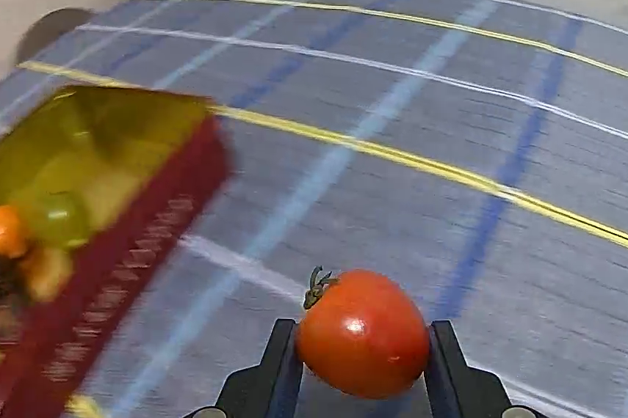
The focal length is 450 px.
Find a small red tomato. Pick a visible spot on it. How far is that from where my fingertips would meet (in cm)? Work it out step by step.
Where the fingertips would meet: pixel (364, 342), depth ≈ 12.9 cm
Small red tomato: pixel (362, 336), depth ≈ 10.1 cm
Forward = object depth − fingertip depth = 10.1 − 12.9 = -2.8 cm
Right of the fingertips ≈ -0.1 cm
Down from the fingertips ≈ -0.9 cm
Total distance = √(forward² + right² + down²) = √((-2.8)² + (-0.1)² + (-0.9)²) = 2.9 cm
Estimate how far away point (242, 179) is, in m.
0.275
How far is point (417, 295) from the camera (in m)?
0.210
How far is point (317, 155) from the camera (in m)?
0.285
